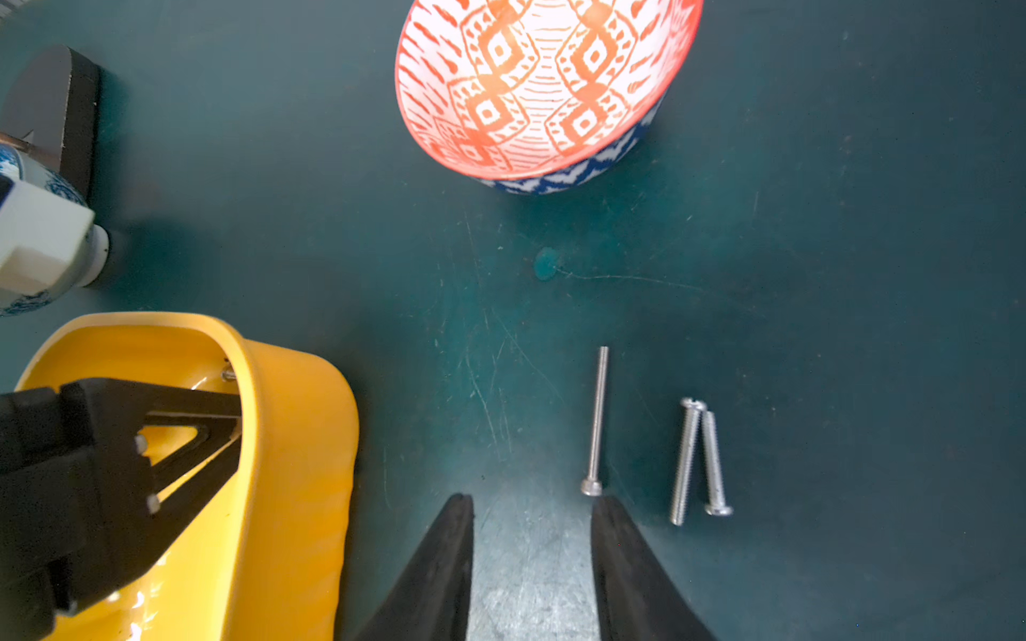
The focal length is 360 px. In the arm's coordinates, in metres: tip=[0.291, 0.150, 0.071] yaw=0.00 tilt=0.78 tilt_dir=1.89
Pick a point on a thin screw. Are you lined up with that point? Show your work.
Thin screw: at (589, 486)
Going straight down, the gripper lands at: (566, 482)
Gap right in the image ≈ 0.009 m
Gap up in the image ≈ 0.000 m
Image right, in the arm's axes = (cos(yaw), sin(yaw)) = (cos(0.00), sin(0.00)) = (1.000, 0.000)
Image up, in the arm's axes = (-sin(yaw), cos(yaw)) = (0.000, 1.000)
Move = gap right × image right + gap up × image up = 0.009 × (1.000, 0.000) + 0.000 × (0.000, 1.000) = (0.009, 0.000) m
Target = tip + move = (0.291, 0.150) + (0.009, 0.000) = (0.300, 0.150) m
Distance to move = √(0.009² + 0.000²) = 0.009 m
Lined up (within 0.02 m)? 0.009 < 0.02, so yes
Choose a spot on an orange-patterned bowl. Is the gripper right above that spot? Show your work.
Orange-patterned bowl: at (532, 85)
Going straight down, the gripper lands at: (566, 482)
Gap right in the image ≈ -0.010 m
Gap up in the image ≈ 0.178 m
Image right, in the arm's axes = (cos(yaw), sin(yaw)) = (cos(0.00), sin(0.00)) = (1.000, 0.000)
Image up, in the arm's axes = (-sin(yaw), cos(yaw)) = (0.000, 1.000)
Move = gap right × image right + gap up × image up = -0.010 × (1.000, 0.000) + 0.178 × (0.000, 1.000) = (-0.010, 0.178) m
Target = tip + move = (0.291, 0.150) + (-0.010, 0.178) = (0.281, 0.328) m
Distance to move = √((-0.010)² + 0.178²) = 0.178 m
Lined up (within 0.02 m)? 0.178 ≥ 0.02, so no
